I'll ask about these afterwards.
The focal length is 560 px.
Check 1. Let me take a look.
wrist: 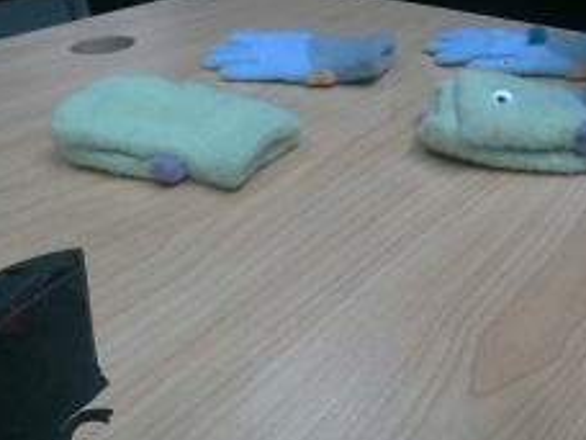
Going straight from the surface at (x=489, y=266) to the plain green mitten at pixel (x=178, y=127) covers 0.155 m.
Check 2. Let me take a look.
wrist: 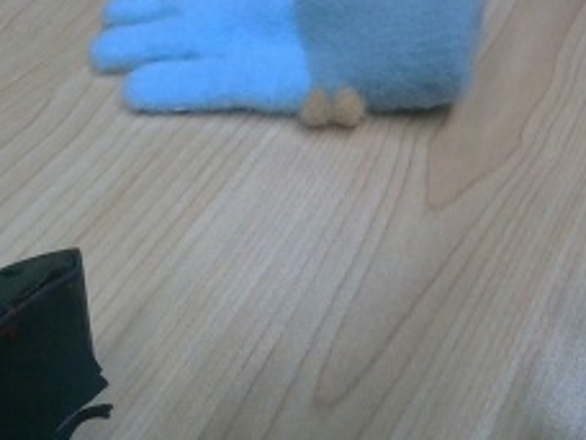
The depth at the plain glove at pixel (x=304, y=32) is 0.172 m.
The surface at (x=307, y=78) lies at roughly 0.164 m from the camera.
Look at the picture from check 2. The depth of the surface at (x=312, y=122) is 0.164 m.
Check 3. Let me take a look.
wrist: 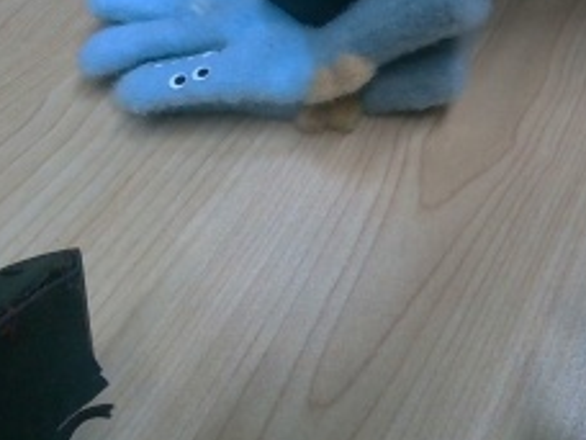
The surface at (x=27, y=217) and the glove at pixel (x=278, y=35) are 0.088 m apart.
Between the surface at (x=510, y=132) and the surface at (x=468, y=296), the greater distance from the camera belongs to the surface at (x=510, y=132).
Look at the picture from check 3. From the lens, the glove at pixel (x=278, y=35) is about 0.166 m away.
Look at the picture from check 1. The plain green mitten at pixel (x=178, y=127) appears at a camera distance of 0.269 m.
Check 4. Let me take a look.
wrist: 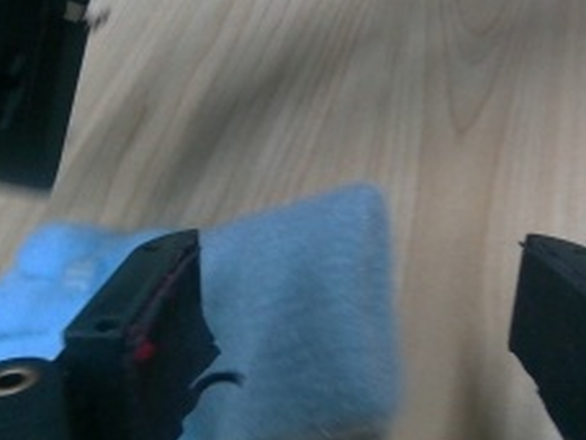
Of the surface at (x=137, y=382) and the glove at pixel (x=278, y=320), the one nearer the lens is the surface at (x=137, y=382).
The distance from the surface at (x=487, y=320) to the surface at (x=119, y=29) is 0.231 m.
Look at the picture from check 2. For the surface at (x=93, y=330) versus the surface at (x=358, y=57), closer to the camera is the surface at (x=93, y=330).
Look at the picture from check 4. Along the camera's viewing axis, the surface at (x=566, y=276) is 0.083 m out.
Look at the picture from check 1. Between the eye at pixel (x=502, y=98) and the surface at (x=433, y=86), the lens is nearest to the eye at pixel (x=502, y=98).
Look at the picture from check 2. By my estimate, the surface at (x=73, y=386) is 0.085 m from the camera.
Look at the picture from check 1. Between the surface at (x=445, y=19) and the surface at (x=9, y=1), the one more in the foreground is the surface at (x=445, y=19).
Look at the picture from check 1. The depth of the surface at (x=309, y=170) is 0.268 m.
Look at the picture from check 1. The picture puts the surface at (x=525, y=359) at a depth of 0.165 m.
